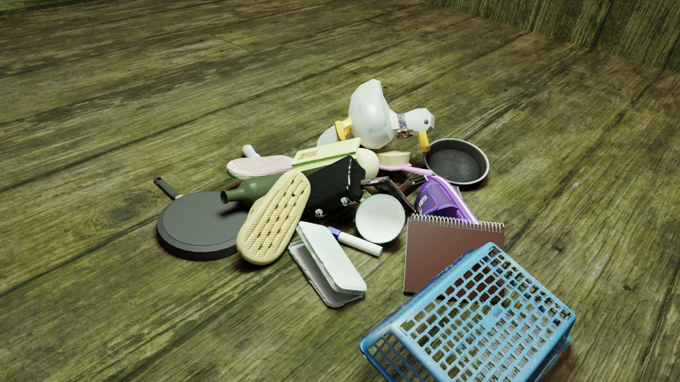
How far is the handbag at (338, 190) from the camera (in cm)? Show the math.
Edge pixels: (355, 159), (304, 217)
Real size across the line of sight ≈ 18.9 cm
Apparent size = √((355 − 304)² + (217 − 159)²) = 77 px
Focal length ≈ 490 px
Depth = focal length × real size ÷ apparent size = 490 × 18.9 ÷ 77 = 120.3 cm
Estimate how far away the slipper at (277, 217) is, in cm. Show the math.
Edge pixels: (297, 170), (250, 263)
Real size across the line of sight ≈ 23.8 cm
Apparent size = √((297 − 250)² + (263 − 170)²) = 104 px
Depth = focal length × real size ÷ apparent size = 490 × 23.8 ÷ 104 = 112.1 cm
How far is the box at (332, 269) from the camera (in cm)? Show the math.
Edge pixels: (299, 222), (352, 301)
Real size across the line of sight ≈ 20.2 cm
Apparent size = √((352 − 299)² + (301 − 222)²) = 95 px
Depth = focal length × real size ÷ apparent size = 490 × 20.2 ÷ 95 = 104.2 cm
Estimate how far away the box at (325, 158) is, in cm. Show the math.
Edge pixels: (291, 162), (359, 145)
Real size across the line of sight ≈ 18.1 cm
Apparent size = √((359 − 291)² + (162 − 145)²) = 70 px
Depth = focal length × real size ÷ apparent size = 490 × 18.1 ÷ 70 = 126.7 cm
